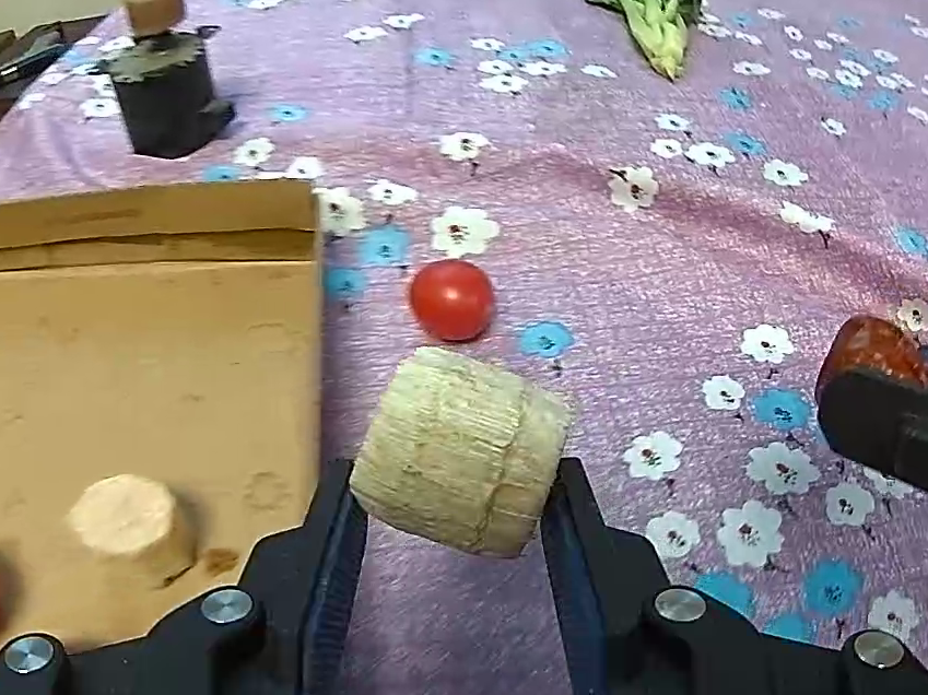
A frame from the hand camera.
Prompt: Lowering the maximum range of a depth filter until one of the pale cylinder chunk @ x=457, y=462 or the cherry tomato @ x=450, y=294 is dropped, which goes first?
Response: The cherry tomato

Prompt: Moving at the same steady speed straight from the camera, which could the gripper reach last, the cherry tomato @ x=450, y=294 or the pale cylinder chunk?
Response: The cherry tomato

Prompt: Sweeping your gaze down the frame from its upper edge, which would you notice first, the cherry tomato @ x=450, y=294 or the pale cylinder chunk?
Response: The cherry tomato

